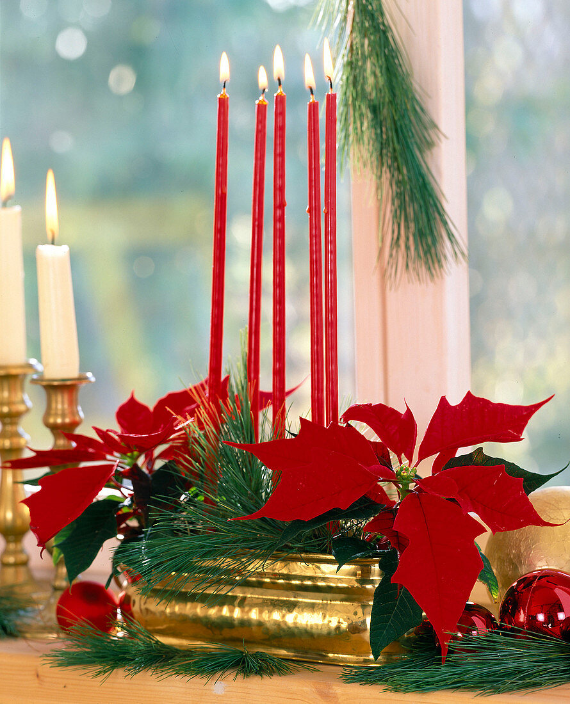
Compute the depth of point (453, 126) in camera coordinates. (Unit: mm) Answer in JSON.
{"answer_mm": 850}
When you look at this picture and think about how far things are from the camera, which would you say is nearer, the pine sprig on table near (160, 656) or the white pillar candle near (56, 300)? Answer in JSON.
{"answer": "pine sprig on table"}
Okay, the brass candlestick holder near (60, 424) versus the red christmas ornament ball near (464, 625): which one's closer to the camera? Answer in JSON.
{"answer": "red christmas ornament ball"}
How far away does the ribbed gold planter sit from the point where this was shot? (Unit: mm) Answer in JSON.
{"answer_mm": 667}
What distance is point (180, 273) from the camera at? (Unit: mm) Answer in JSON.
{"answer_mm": 971}
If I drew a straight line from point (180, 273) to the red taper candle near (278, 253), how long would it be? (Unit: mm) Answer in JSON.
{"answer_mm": 281}
